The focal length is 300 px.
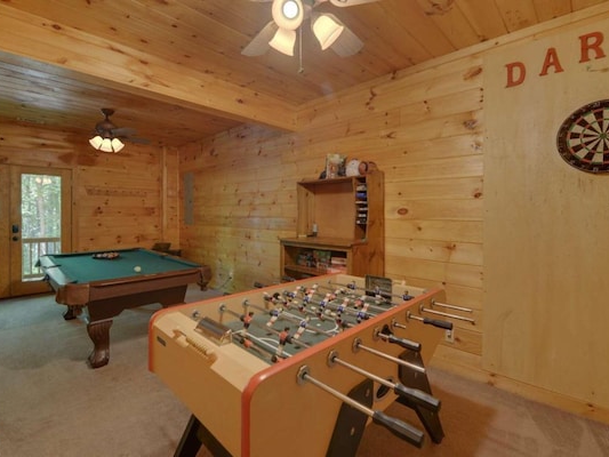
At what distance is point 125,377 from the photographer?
2.19 meters

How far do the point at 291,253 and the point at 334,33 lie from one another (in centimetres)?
207

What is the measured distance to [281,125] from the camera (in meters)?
3.34

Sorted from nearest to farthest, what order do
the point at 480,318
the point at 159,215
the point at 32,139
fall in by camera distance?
the point at 480,318, the point at 32,139, the point at 159,215

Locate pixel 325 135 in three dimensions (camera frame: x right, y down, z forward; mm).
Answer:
(214, -1003, 3215)

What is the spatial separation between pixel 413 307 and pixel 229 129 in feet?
12.9

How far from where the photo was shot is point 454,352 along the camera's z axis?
7.77 feet

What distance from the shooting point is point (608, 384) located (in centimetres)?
182

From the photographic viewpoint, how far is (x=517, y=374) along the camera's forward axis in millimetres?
2111

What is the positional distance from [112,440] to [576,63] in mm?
3479

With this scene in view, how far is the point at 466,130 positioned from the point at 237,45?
72.5 inches

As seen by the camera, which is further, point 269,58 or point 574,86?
point 269,58

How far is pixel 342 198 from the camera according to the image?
3060 mm

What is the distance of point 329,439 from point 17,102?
4616 millimetres

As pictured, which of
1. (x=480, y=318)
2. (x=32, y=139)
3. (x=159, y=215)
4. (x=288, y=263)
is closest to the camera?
(x=480, y=318)

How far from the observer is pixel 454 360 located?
2.37 metres

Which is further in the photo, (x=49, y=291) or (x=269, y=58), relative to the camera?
(x=49, y=291)

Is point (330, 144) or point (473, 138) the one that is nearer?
point (473, 138)

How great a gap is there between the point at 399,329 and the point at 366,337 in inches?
10.8

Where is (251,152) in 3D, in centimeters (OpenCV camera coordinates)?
(-74, -105, 411)

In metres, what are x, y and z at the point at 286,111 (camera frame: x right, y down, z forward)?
(-0.22, -1.34, 3.40)

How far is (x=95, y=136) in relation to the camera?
3388 millimetres

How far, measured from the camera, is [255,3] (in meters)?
1.75
